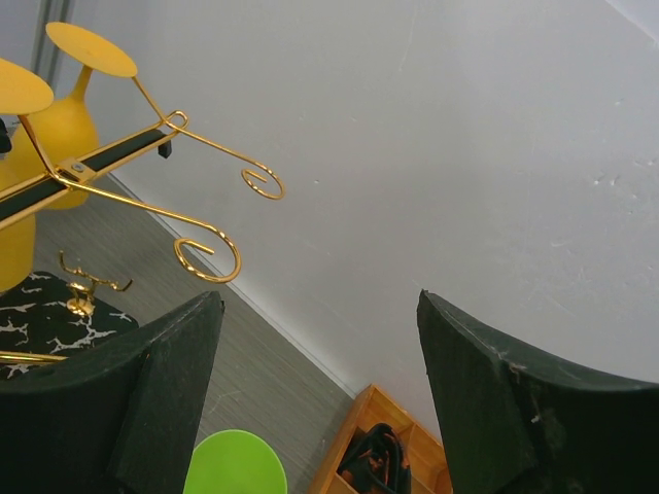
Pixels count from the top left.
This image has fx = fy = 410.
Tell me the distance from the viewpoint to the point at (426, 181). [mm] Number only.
514
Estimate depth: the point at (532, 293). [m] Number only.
0.511
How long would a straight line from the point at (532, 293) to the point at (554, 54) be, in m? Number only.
0.277
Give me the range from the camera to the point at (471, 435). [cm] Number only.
9.7
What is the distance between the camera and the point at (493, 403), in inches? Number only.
3.3
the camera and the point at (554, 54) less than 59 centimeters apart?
Yep.
